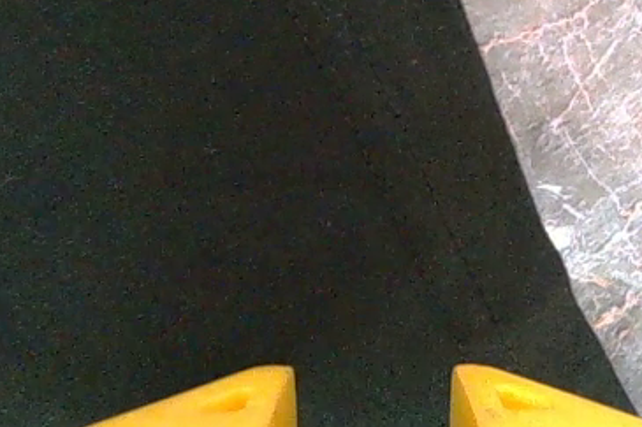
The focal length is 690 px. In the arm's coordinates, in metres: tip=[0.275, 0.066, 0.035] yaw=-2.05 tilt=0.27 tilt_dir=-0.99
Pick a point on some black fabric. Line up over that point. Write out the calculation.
Black fabric: at (157, 132)
Going straight down, the gripper lands at: (358, 325)
Gap right in the picture ≈ -0.030 m
Gap up in the picture ≈ 0.034 m
Picture right, in the arm's axes = (cos(yaw), sin(yaw)) = (cos(-2.05), sin(-2.05)) = (-0.461, -0.887)
Picture up, in the arm's axes = (-sin(yaw), cos(yaw)) = (0.887, -0.461)
Move = gap right × picture right + gap up × picture up = -0.030 × (-0.461, -0.887) + 0.034 × (0.887, -0.461) = (0.044, 0.011) m
Goal = tip + move = (0.275, 0.066) + (0.044, 0.011) = (0.319, 0.077) m
Length of the move = √(0.044² + 0.011²) = 0.045 m
Lined up to begin with (within 0.02 m)? 0.045 ≥ 0.02, so no
